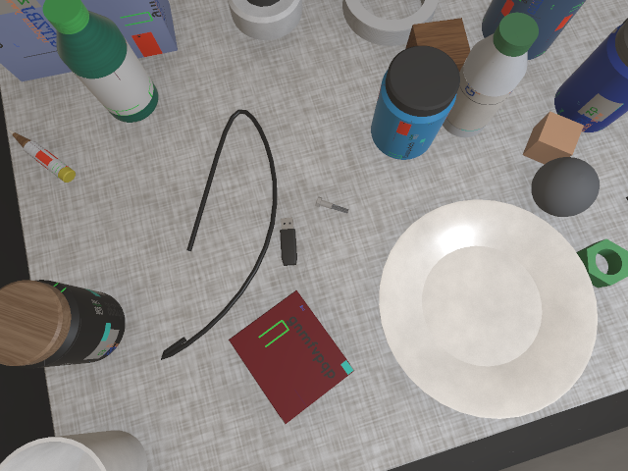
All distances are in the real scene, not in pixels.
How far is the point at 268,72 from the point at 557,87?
1.029ft

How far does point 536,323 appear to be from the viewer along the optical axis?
1.369 feet

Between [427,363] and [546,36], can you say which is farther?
[546,36]

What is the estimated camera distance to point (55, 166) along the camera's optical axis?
1.466 feet

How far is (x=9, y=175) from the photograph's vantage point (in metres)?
0.844

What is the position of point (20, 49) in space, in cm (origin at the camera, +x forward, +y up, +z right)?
(44.2, 18.5, -29.2)

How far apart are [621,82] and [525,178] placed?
11.3cm

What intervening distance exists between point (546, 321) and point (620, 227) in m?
0.128

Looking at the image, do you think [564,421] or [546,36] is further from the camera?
[564,421]

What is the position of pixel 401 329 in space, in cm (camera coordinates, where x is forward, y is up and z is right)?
(40.7, -8.6, 8.1)

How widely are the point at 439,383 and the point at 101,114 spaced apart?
0.436 meters

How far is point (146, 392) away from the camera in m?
0.410

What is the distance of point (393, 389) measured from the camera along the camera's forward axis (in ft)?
1.341

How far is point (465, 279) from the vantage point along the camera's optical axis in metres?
0.427

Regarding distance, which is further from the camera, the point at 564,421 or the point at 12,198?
the point at 564,421

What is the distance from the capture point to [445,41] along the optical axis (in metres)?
0.436

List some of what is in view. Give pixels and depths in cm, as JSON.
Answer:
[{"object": "block", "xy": [552, 138], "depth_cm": 42.8}, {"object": "box", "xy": [290, 356], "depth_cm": 38.7}]

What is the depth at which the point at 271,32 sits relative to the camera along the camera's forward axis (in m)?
0.480
